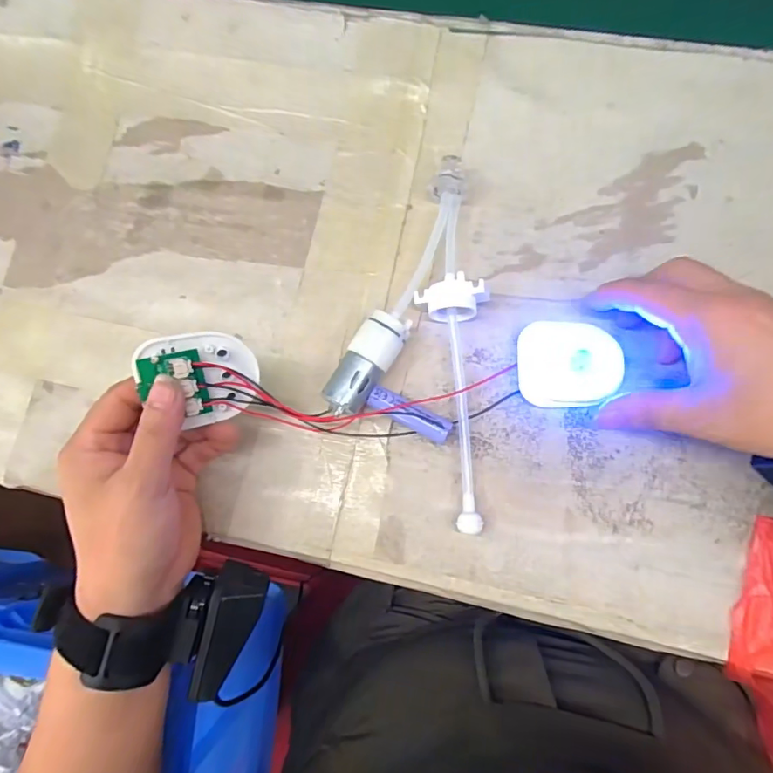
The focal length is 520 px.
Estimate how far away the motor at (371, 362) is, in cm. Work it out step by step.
Opposite edges: (394, 315), (334, 414)
Actual span ≈ 6.6 cm
Span in the image = √((394 - 334)² + (414 - 315)²) = 116 px
Depth = focal length × actual span / span in the image = 520 × 6.6 / 116 = 29.6 cm
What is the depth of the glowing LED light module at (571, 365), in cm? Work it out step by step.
Opposite edges: (516, 364), (624, 364)
Actual span ≈ 6.1 cm
Span in the image = 624 - 516 = 108 px
Depth = focal length × actual span / span in the image = 520 × 6.1 / 108 = 29.4 cm
